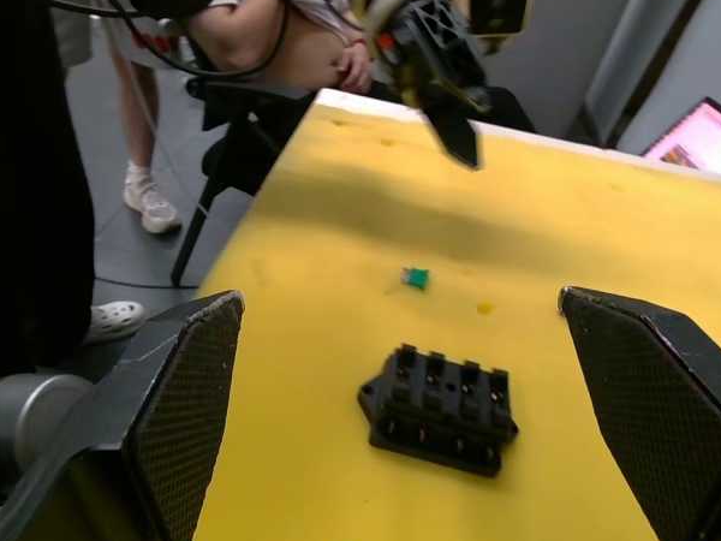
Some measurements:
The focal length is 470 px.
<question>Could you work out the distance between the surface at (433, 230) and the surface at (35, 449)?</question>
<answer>Roughly 13.3 inches.</answer>
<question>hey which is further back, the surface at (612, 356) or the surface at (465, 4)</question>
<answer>The surface at (465, 4) is farther.</answer>
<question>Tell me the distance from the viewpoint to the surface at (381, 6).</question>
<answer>Maybe 12.4 inches.</answer>
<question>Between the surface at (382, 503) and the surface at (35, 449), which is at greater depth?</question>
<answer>Looks like the surface at (35, 449).</answer>
